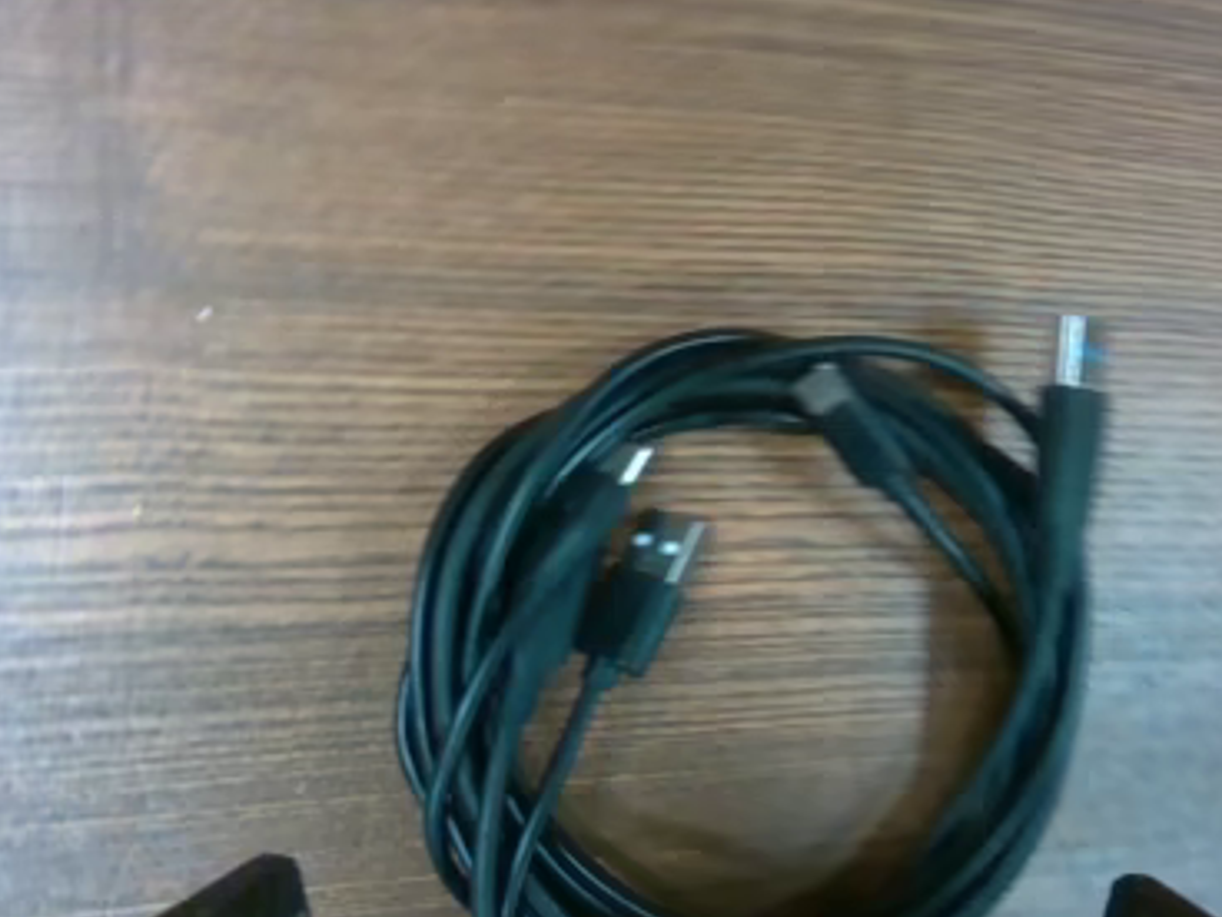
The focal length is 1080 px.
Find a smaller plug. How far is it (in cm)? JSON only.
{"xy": [632, 606], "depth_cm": 18.1}
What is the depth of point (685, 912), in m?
0.199
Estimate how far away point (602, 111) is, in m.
0.187
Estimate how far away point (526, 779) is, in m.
0.183
